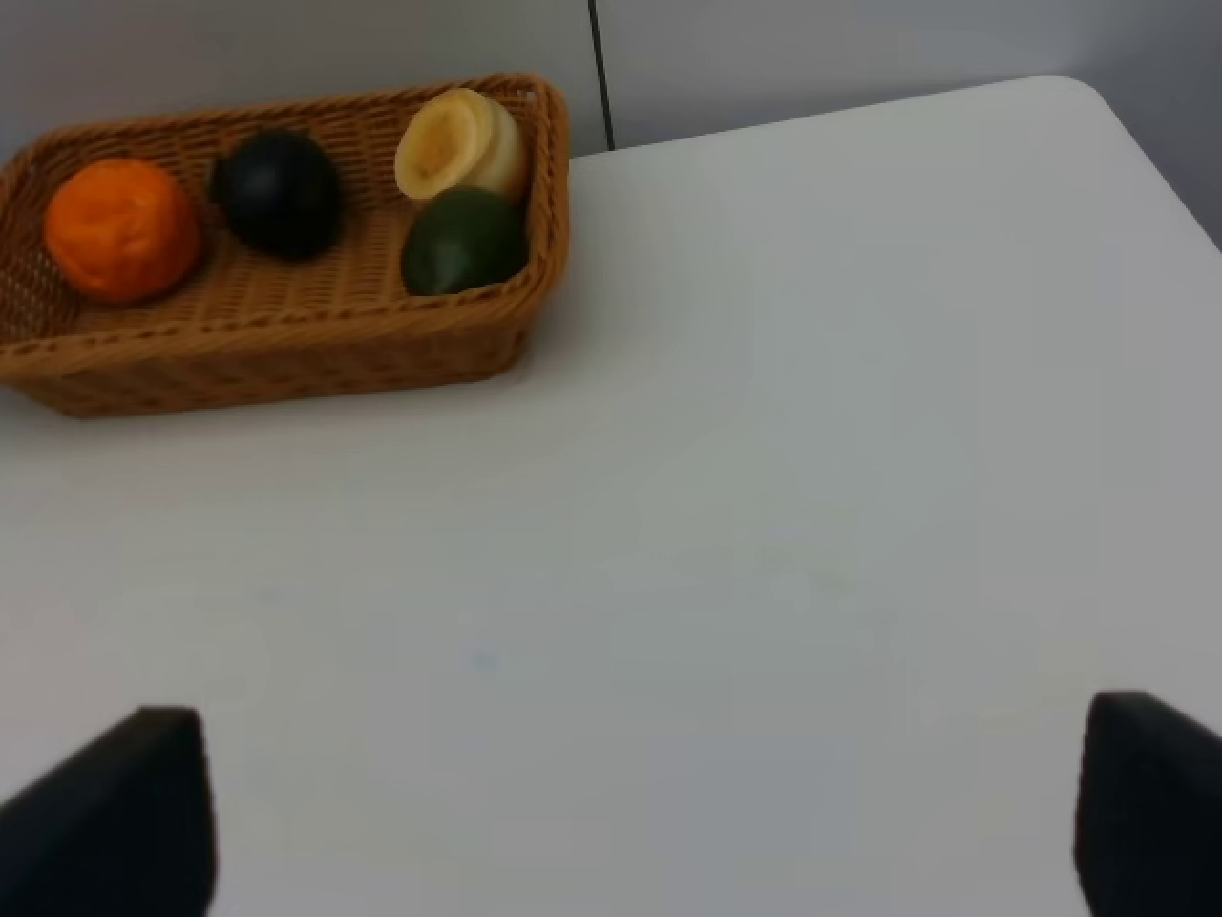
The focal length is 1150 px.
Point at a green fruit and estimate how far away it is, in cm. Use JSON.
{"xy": [464, 243], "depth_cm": 51.9}
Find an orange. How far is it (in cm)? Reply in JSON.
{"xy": [121, 228], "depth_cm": 57.4}
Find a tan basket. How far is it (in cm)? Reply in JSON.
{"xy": [260, 329], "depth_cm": 49.1}
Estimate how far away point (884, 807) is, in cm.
38.1
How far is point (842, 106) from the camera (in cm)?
66.9
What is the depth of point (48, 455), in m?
0.56
